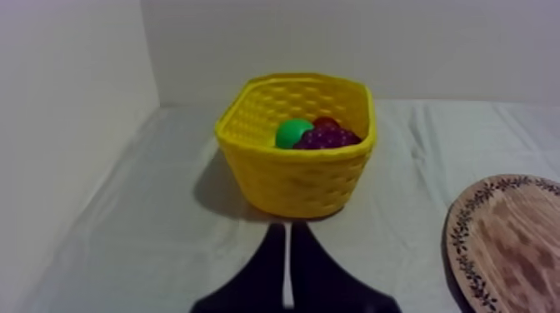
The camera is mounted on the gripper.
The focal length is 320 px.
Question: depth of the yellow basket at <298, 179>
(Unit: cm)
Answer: 34.6 centimeters

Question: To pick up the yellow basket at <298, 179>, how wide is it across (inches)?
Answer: 6.8 inches

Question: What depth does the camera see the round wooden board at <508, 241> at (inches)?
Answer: 12.2 inches

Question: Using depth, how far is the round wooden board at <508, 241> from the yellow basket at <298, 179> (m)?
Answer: 0.273 meters

